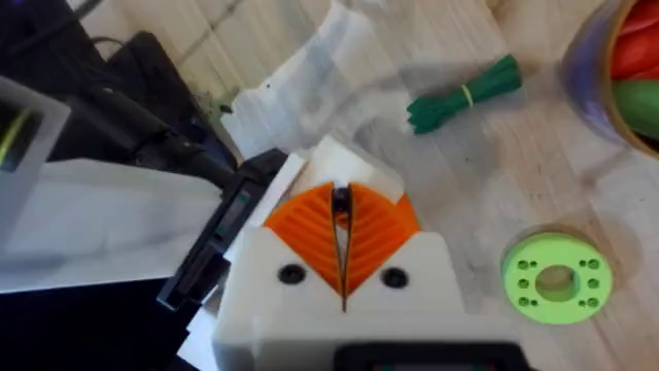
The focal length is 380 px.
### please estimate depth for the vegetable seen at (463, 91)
Around 12.6 inches

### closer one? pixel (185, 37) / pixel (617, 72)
Pixel (617, 72)

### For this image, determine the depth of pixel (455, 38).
Around 13.1 inches

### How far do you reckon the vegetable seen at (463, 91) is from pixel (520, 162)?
Around 3.4 inches

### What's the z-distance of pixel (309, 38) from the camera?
Around 14.2 inches

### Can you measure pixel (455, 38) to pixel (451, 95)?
Around 2.1 inches

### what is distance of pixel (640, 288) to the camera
Around 13.6 inches

